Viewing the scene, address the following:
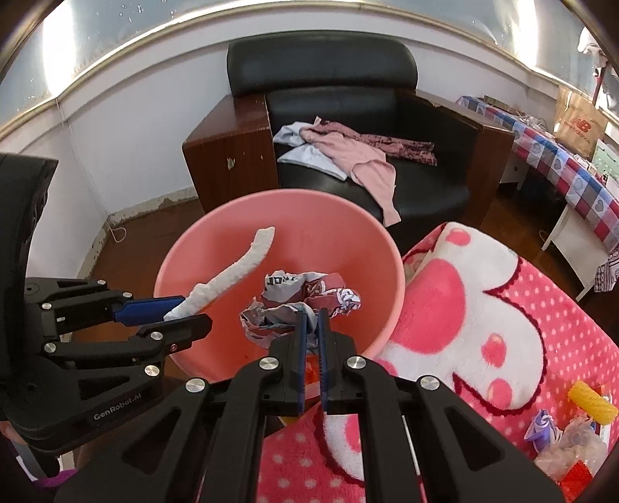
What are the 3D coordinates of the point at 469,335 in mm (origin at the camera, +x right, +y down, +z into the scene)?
(141, 71, 169)

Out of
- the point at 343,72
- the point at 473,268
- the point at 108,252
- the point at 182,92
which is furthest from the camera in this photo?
the point at 108,252

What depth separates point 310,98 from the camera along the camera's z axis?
30.34 inches

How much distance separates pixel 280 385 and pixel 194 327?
8.8 centimetres

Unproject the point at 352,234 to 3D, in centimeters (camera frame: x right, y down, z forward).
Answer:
(4.7, -2.3, 26.3)

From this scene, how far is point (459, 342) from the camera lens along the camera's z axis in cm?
16.7

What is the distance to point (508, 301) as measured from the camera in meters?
0.180

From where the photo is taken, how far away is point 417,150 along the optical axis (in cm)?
66.7

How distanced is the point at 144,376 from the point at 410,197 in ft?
2.047

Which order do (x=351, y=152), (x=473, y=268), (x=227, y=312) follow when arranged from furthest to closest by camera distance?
(x=351, y=152) > (x=227, y=312) > (x=473, y=268)

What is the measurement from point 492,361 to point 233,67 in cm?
107.0

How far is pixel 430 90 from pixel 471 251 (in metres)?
1.383

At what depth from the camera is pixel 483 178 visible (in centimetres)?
57.4

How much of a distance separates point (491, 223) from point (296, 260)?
1.203m

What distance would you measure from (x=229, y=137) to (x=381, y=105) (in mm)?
713

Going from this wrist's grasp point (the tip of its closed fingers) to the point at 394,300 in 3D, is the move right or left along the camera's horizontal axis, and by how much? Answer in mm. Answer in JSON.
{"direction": "right", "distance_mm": 61}

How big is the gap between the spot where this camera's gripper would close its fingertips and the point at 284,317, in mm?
16

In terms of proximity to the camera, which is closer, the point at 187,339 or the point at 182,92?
the point at 187,339

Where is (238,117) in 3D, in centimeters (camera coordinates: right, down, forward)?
(-16.9, -32.3, 47.6)

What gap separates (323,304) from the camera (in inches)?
5.66

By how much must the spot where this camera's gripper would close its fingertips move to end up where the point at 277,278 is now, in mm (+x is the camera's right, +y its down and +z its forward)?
(-22, -22, 19)

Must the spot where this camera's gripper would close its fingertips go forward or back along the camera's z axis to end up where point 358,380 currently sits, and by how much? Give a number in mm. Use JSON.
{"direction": "back", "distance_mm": 57}

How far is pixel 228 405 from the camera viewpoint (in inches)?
2.30

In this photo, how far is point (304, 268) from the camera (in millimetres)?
347

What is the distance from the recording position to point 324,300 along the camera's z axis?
143mm

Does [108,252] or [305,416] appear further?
[108,252]

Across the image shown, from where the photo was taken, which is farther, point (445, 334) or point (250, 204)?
point (250, 204)
